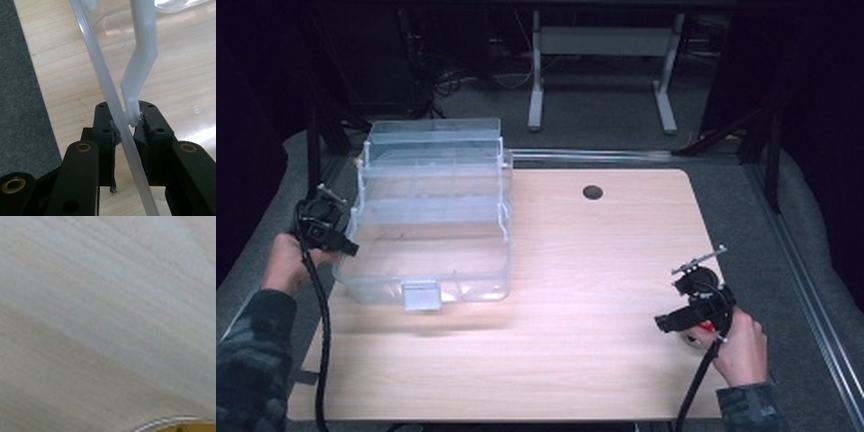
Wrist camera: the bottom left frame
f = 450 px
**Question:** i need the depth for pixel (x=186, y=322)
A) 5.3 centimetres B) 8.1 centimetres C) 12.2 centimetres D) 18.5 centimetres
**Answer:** D) 18.5 centimetres

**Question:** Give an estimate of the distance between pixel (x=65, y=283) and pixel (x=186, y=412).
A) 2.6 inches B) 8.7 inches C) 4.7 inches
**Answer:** A) 2.6 inches

